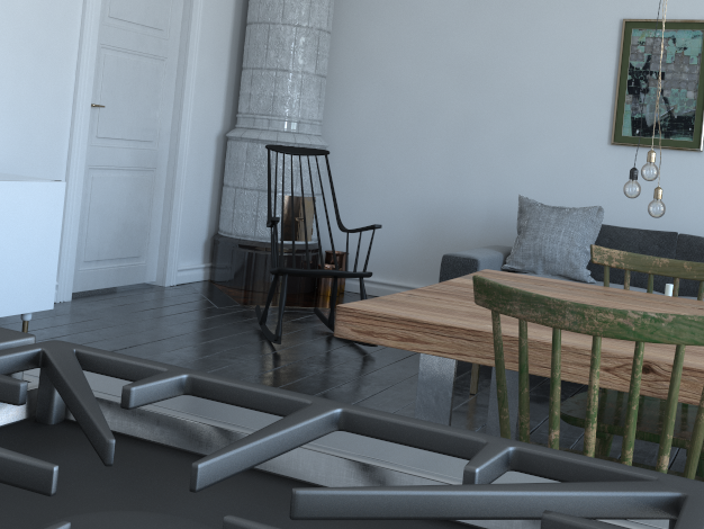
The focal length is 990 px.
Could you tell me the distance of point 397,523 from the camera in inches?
16.8

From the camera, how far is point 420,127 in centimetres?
689

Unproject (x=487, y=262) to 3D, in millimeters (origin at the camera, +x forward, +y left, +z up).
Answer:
(5736, -778, 15)

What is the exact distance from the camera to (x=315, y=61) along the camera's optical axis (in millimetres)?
6723

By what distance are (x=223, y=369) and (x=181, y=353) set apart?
12.8 inches

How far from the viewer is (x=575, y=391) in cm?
475

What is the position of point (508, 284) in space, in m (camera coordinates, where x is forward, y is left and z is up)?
(2.63, -0.41, -0.05)

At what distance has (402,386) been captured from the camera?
448 centimetres

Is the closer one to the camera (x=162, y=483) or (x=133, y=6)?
(x=162, y=483)

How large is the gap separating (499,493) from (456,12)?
262 inches

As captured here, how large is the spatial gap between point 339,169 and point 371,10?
117 cm

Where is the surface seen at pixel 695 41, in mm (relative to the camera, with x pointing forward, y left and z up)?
(6096, -2152, 1394)

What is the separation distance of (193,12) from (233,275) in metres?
1.78

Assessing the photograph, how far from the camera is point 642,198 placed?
6.31 meters

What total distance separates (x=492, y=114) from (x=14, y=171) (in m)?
3.16

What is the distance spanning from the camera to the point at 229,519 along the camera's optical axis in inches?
12.1

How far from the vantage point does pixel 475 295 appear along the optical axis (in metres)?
1.78

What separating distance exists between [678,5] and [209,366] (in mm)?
3774

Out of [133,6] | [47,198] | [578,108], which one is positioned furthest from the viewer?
[578,108]

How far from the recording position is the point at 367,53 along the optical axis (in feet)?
23.0

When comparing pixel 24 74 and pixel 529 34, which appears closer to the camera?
pixel 24 74

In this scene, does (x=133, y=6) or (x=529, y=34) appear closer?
(x=133, y=6)

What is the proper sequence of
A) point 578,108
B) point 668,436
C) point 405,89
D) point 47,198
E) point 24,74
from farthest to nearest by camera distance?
1. point 405,89
2. point 578,108
3. point 24,74
4. point 47,198
5. point 668,436
